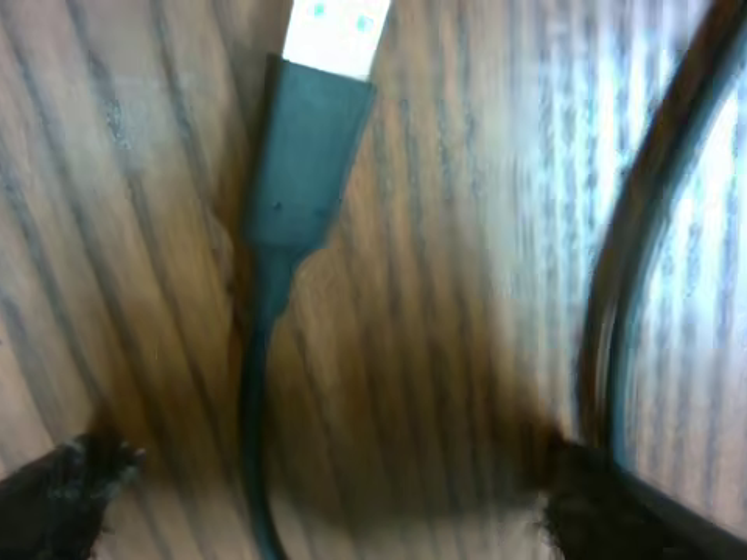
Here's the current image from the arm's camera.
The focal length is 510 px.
1. Shift the hand to face the plug at (308, 140): how much over and up or down? A rough figure will do. Spell it out.
Three millimetres left and fifty-nine millimetres up.
2. Guess how far the plug at (308, 140) is from the lens. A rough figure will do. Spell it out.
Seventy-one millimetres.
